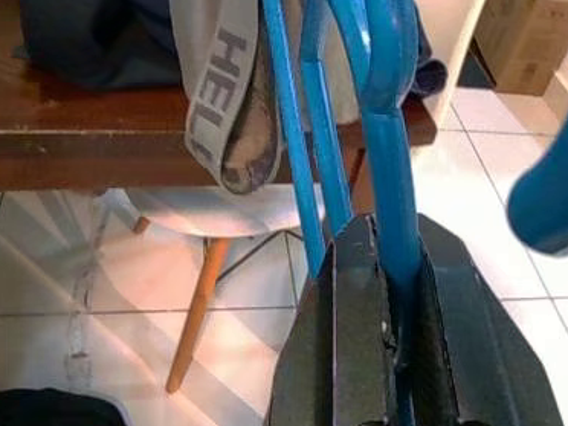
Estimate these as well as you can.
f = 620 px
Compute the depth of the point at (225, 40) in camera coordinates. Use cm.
24 cm
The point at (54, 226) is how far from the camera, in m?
1.14 m
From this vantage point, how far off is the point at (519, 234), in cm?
6 cm
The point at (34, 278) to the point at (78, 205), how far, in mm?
164 mm
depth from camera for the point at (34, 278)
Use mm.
1077 mm
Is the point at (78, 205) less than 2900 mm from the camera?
yes
